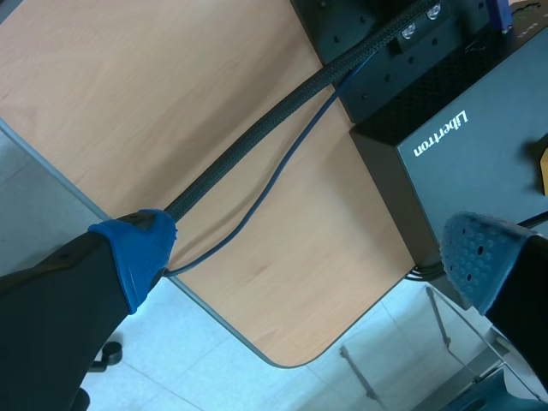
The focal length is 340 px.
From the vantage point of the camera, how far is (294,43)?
0.961ft

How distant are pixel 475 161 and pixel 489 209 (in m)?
0.063

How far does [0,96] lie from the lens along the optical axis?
0.240m

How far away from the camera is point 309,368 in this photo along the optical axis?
61.58 inches

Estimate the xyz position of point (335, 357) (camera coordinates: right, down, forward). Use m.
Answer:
(0.277, 0.693, 1.599)

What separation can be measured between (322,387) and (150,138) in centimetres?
168.9

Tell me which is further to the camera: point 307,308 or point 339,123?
point 307,308

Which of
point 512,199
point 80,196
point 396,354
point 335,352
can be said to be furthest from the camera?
point 396,354

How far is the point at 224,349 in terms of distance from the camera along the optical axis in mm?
1337

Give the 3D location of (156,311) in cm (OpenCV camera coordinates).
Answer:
(-42.2, 34.6, 117.2)

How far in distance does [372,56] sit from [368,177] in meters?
0.122

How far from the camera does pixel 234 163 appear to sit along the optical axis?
28.6 centimetres

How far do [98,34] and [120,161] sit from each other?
9.5 centimetres

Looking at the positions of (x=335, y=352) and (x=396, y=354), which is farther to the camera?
(x=396, y=354)

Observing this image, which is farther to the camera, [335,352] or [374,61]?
[335,352]

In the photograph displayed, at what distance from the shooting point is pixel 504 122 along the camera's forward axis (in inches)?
12.00

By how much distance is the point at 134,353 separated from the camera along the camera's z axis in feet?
3.968

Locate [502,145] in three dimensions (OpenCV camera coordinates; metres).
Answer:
(0.212, -0.063, 0.314)

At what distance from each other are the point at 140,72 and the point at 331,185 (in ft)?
0.681

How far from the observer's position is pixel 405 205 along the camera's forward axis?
34.0 centimetres

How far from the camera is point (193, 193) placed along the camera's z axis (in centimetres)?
28.6

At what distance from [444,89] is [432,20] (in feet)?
0.226

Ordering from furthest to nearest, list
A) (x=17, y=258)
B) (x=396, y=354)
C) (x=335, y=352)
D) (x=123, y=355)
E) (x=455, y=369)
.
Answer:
(x=455, y=369), (x=396, y=354), (x=335, y=352), (x=123, y=355), (x=17, y=258)
